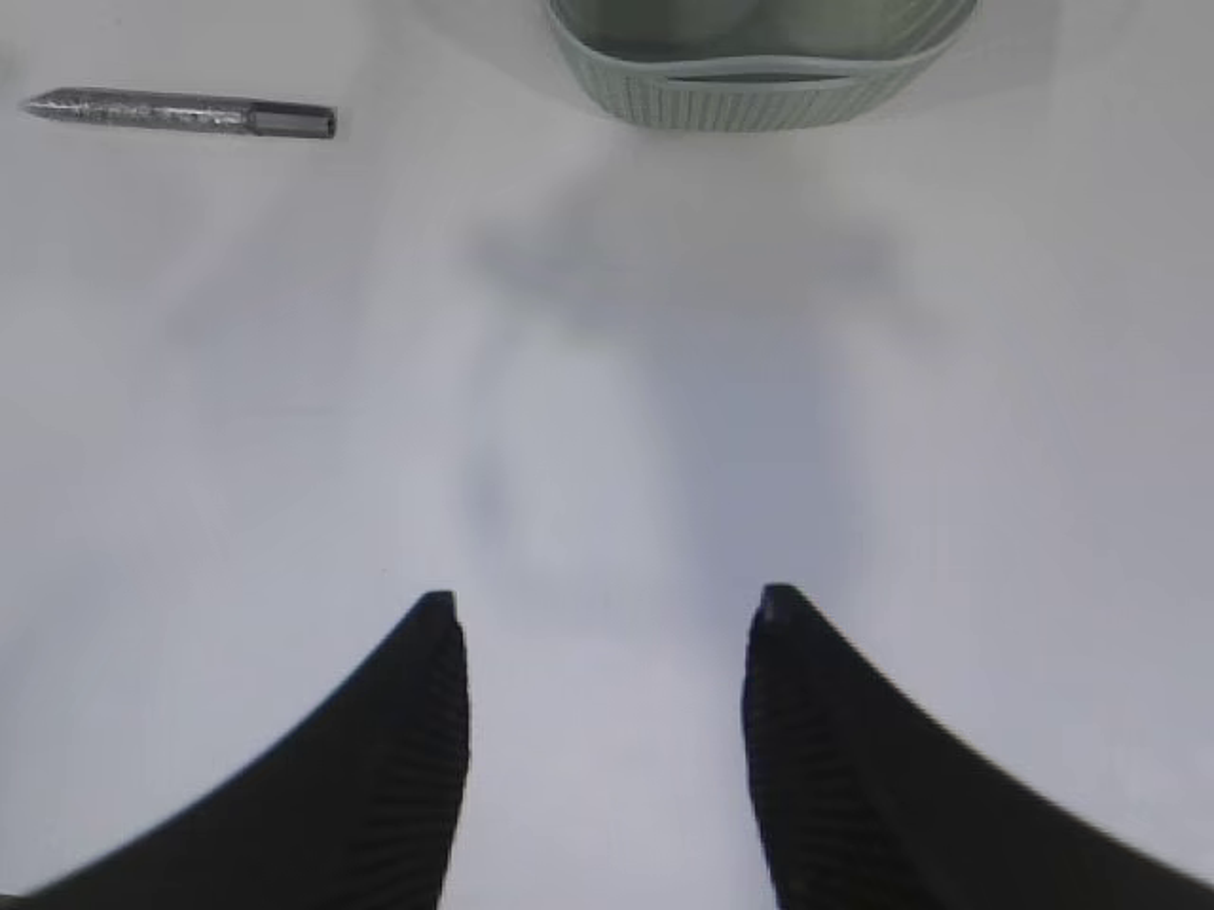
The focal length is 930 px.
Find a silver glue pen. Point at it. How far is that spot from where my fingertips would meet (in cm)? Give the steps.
Where the fingertips would meet: pixel (601, 612), depth ≈ 12.1 cm
Silver glue pen: pixel (73, 105), depth ≈ 39.4 cm
Forward = object depth − fingertip depth = 39.4 − 12.1 = 27.3 cm
Right of the fingertips ≈ -22.4 cm
Down from the fingertips ≈ -15.7 cm
Total distance = √(forward² + right² + down²) = √(27.3² + (-22.4)² + (-15.7)²) = 38.6 cm
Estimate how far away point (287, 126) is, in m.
0.390
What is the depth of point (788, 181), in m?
0.390
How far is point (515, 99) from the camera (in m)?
0.396
